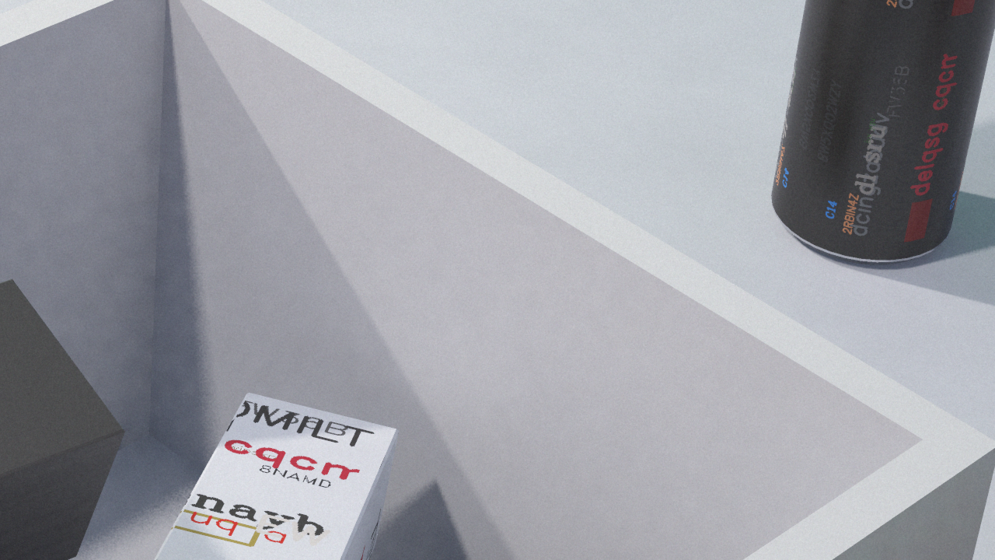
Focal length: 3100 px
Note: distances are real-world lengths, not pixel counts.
The distance from the point at [947, 240] to the point at [431, 330] is 32cm.
The point at [368, 161] is at a depth of 85cm.
The z-distance from the camera to the point at [744, 279] is 109cm.
From the point at [368, 161] to the point at [744, 279] it is 27cm.
